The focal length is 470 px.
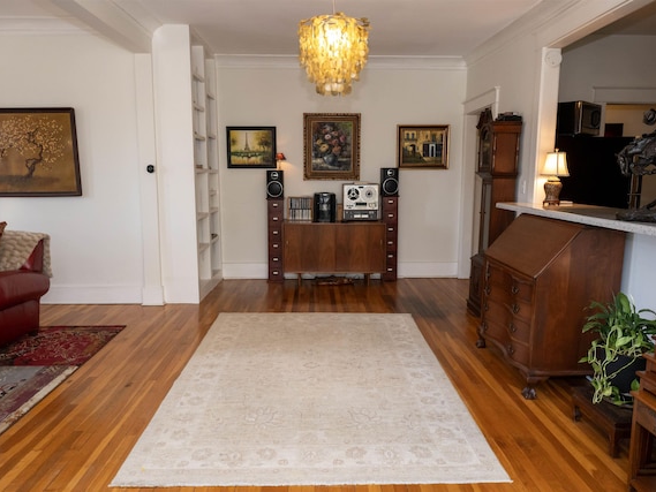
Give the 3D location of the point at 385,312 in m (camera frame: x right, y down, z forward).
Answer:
(0.54, 0.63, 4.44)

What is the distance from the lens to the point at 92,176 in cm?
467

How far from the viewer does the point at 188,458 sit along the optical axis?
2.16 metres

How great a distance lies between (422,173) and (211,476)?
4.57 metres

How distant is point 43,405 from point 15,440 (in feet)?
1.22

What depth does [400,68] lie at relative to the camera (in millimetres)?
5663

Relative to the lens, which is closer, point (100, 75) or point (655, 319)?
point (655, 319)

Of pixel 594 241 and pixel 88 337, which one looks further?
pixel 88 337

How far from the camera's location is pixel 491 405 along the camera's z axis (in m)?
2.68

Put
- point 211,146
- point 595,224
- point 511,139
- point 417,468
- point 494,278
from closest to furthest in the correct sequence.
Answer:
point 417,468 < point 595,224 < point 494,278 < point 511,139 < point 211,146

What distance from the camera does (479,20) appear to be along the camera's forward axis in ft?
13.5

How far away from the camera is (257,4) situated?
372 cm

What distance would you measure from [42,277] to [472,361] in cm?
323

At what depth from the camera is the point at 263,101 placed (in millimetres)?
5657

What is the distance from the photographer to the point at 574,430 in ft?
7.94

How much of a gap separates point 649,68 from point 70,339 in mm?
5844

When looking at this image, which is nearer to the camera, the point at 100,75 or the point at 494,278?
the point at 494,278

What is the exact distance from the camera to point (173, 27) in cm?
441

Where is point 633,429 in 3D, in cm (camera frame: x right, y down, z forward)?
(123, 74, 190)

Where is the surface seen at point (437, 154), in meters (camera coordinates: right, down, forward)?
(1.34, -1.12, 5.80)

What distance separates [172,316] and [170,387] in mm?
1532

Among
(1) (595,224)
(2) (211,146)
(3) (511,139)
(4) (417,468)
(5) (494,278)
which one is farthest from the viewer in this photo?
(2) (211,146)

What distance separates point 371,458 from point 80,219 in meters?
3.91
